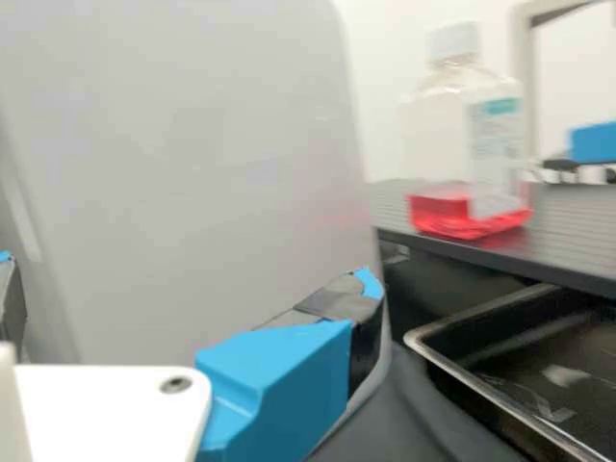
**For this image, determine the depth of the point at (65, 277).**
That's 0.233 m.

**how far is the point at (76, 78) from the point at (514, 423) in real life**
That's roughly 0.345 m.

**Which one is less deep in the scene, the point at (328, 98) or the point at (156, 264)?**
The point at (156, 264) is nearer the lens.

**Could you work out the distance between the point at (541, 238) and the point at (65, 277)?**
Somewhere around 0.299 m.

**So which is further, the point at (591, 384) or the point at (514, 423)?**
Looks like the point at (591, 384).

